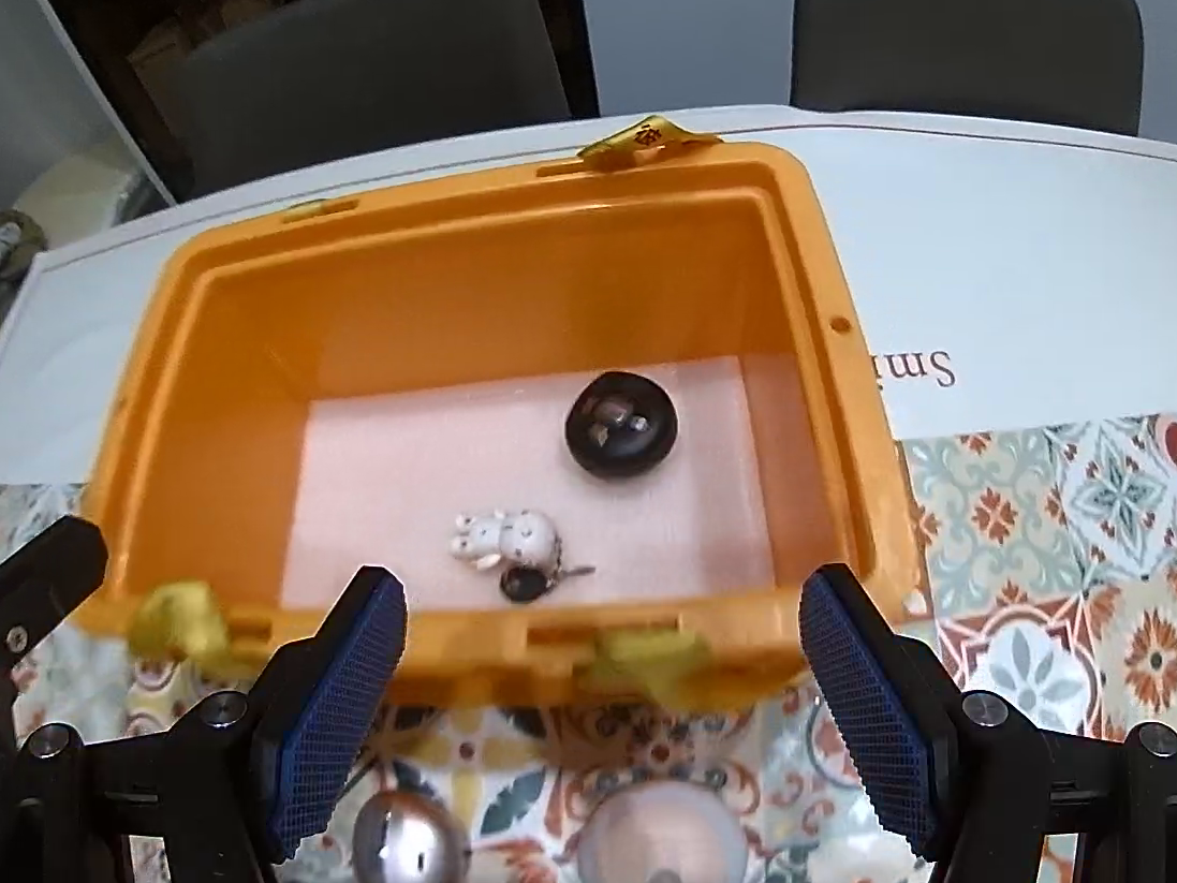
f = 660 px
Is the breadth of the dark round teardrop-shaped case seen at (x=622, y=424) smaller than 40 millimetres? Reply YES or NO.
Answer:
NO
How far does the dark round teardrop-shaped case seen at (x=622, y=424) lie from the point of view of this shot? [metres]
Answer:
0.315
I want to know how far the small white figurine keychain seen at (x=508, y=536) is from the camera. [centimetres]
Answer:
29.4
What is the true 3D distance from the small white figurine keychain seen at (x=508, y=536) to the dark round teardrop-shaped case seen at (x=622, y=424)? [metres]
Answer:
0.076
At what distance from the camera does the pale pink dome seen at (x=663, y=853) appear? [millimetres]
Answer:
221
